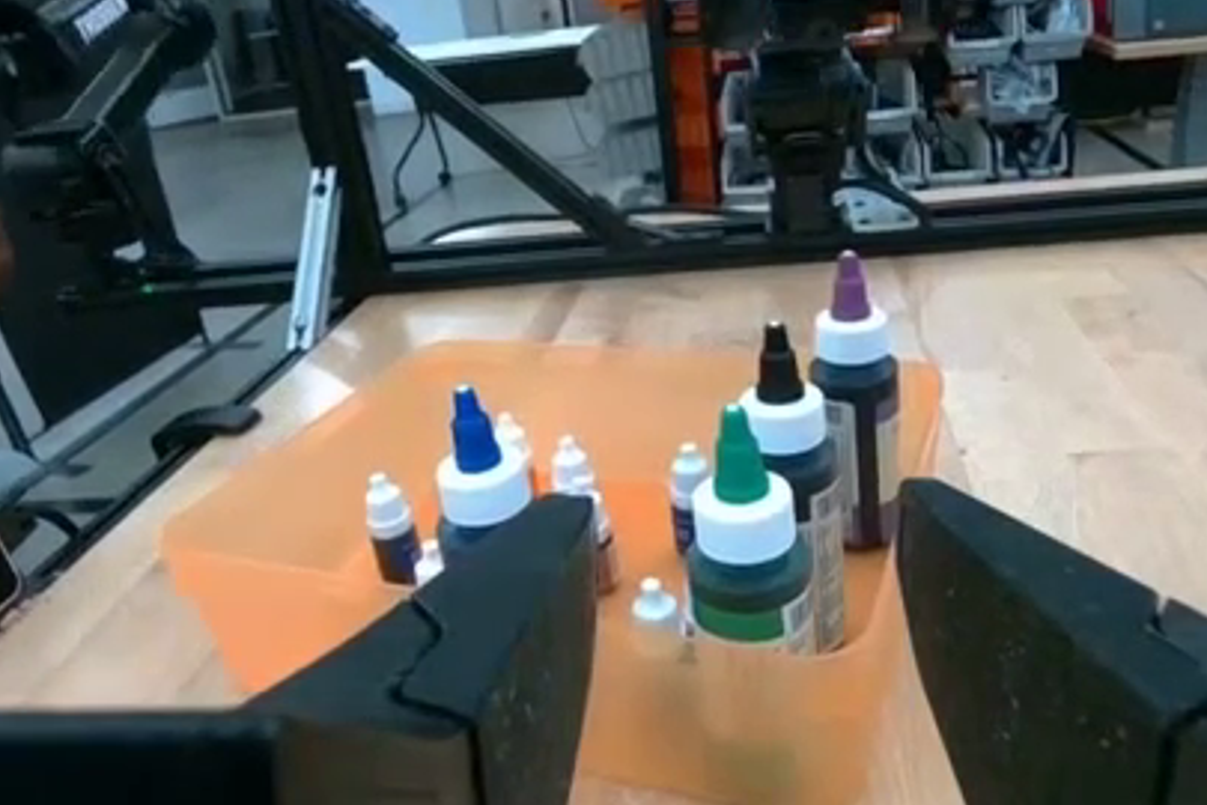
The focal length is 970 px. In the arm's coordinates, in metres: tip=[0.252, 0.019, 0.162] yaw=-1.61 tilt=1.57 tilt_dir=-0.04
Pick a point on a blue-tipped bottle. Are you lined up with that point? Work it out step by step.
Blue-tipped bottle: pixel (484, 481)
Going straight down, the gripper lands: below the image
Gap right in the image ≈ -0.074 m
Gap up in the image ≈ 0.169 m
Image right, in the arm's axes = (cos(yaw), sin(yaw)) = (cos(-1.61), sin(-1.61)) = (-0.039, -0.999)
Image up, in the arm's axes = (-sin(yaw), cos(yaw)) = (0.999, -0.039)
Move = gap right * image right + gap up * image up = -0.074 * (-0.039, -0.999) + 0.169 * (0.999, -0.039) = (0.172, 0.067) m
Goal = tip + move = (0.252, 0.019) + (0.172, 0.067) = (0.424, 0.086) m
Distance to move = sqrt(0.172^2 + 0.067^2) = 0.185 m
Lined up (within 0.02 m)? 0.185 >= 0.02, so no
